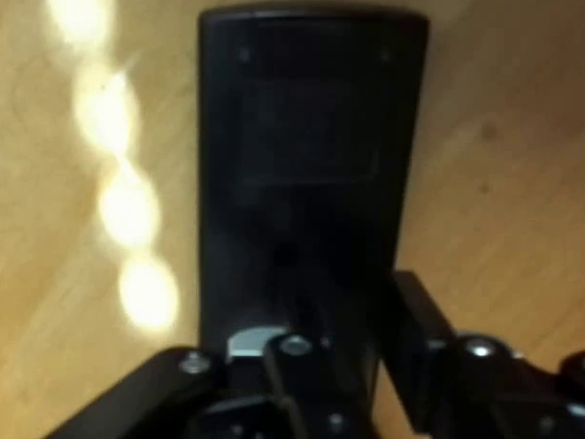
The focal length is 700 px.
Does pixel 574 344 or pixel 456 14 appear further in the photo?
pixel 574 344

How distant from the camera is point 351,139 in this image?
15.9cm

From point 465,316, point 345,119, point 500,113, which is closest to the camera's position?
point 345,119

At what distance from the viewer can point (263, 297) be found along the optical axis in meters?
0.172

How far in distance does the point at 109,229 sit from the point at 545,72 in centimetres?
11.5

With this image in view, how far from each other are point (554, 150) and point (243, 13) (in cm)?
9.0

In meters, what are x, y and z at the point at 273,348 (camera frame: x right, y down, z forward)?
(-0.004, 0.023, 0.126)

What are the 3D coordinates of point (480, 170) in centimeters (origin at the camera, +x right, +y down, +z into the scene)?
(4.8, -1.2, 18.8)

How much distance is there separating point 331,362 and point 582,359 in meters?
0.044

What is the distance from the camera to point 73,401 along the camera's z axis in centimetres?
20.7

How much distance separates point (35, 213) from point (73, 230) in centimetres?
1.1

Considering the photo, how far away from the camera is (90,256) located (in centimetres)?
18.6

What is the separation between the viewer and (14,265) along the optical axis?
0.606 feet

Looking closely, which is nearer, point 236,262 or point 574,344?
point 236,262

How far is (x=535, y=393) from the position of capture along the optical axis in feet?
0.375

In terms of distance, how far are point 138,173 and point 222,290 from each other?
37 mm

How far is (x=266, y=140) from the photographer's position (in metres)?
0.156

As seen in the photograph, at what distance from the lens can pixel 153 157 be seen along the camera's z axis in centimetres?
17.6

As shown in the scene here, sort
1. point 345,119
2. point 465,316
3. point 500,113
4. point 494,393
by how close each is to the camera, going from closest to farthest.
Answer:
point 494,393 → point 345,119 → point 500,113 → point 465,316

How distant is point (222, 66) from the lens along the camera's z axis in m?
0.148

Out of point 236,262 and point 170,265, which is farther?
point 170,265

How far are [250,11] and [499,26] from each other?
62mm

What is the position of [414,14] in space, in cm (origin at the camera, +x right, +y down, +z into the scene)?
(2.5, -4.3, 15.5)
